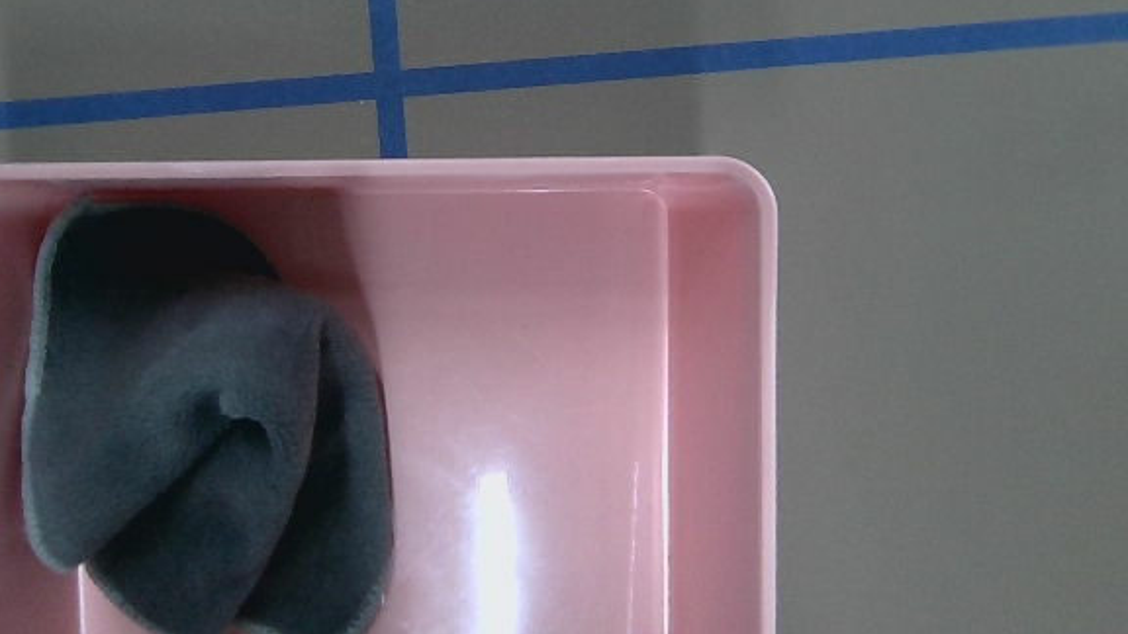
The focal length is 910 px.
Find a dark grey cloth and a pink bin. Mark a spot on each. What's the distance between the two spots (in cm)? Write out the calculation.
Dark grey cloth: at (208, 427), depth ≈ 28.1 cm
Pink bin: at (715, 427), depth ≈ 27.6 cm
Difference across the image ≈ 15.6 cm
Depth difference = 28.1 - 27.6 = 0.5 cm
Total distance = sqrt(difference across the image^2 + depth difference^2) = sqrt(15.6^2 + 0.5^2) = 15.6 cm
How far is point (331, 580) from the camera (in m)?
0.332
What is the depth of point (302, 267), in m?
0.332
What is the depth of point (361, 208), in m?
0.330
